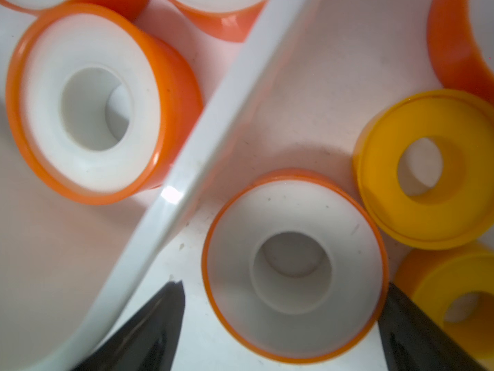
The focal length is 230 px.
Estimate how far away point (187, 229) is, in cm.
12.0
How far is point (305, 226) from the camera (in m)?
0.089
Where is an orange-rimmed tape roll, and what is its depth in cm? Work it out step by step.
Pixel: (84, 58)
Edge pixels: (46, 184), (139, 30)
Apparent span = √((139 − 46)² + (184 − 30)²) = 180 px
True span ≈ 7.1 cm
Depth = focal length × true span / apparent span = 230 × 7.1 / 180 = 9.1 cm
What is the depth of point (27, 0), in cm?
8.9
